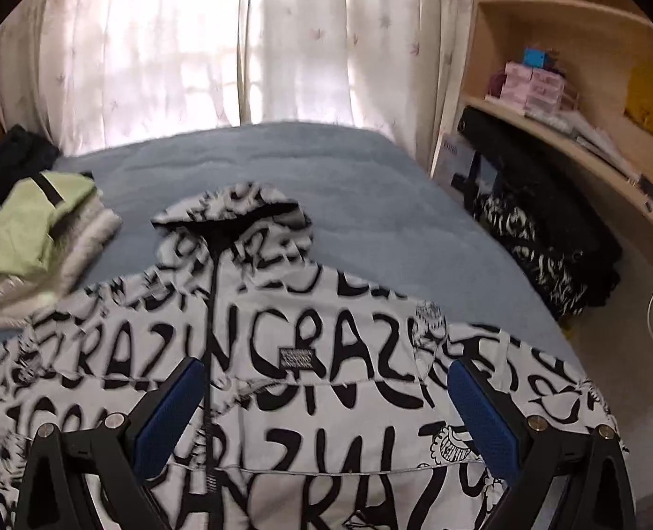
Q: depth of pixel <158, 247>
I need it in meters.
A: 0.469m
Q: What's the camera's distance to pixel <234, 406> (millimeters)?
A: 280mm
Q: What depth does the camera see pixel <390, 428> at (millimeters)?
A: 264mm
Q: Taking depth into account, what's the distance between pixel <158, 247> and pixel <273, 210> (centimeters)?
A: 23.0cm
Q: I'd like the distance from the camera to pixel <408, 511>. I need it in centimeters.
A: 19.3cm
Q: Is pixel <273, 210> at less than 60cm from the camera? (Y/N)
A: Y
